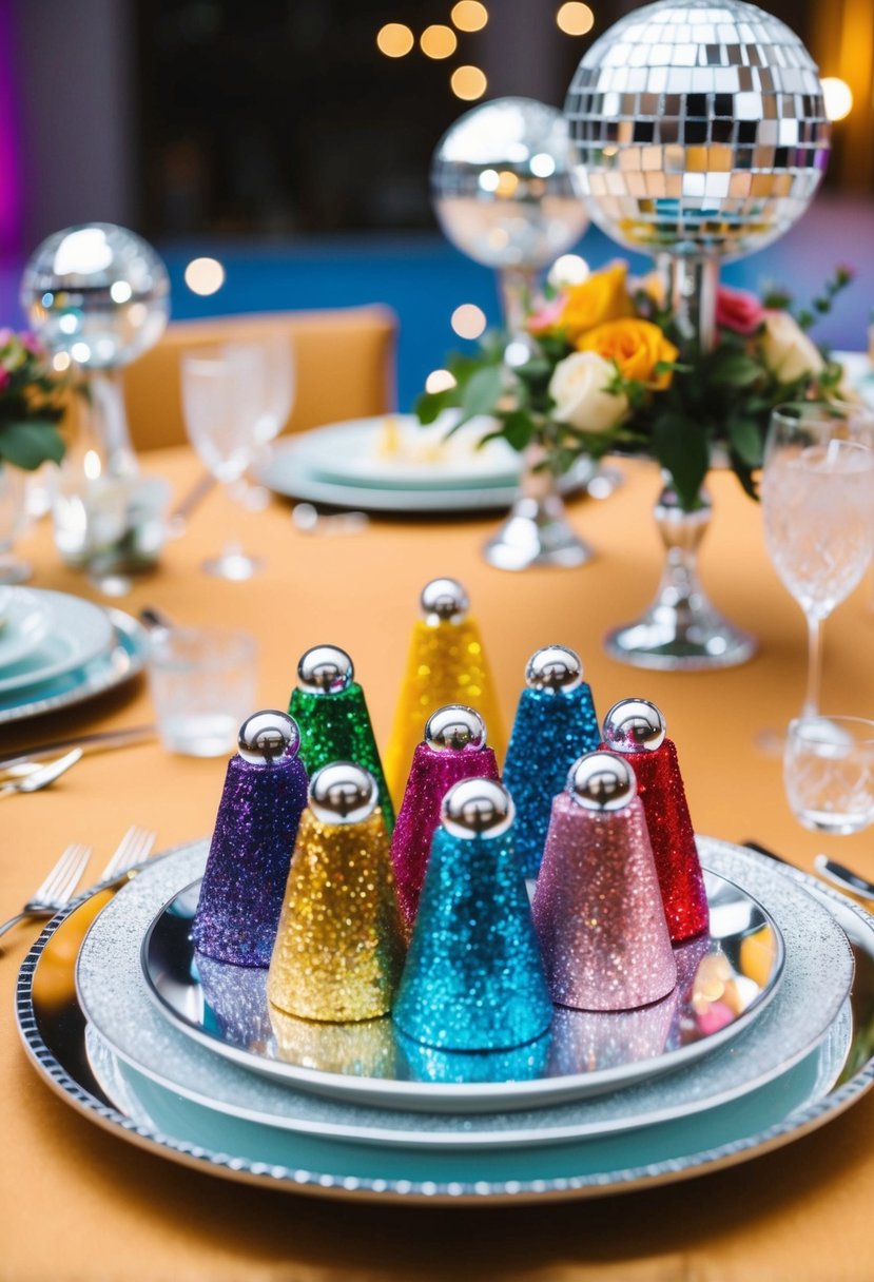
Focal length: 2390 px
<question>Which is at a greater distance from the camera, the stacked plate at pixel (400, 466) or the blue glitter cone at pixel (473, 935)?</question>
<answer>the stacked plate</answer>
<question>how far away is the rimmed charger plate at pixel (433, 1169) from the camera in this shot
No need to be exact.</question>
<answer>34 inches</answer>
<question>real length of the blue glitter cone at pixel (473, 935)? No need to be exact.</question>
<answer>4 inches</answer>
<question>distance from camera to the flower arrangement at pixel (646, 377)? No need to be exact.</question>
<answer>58 inches</answer>
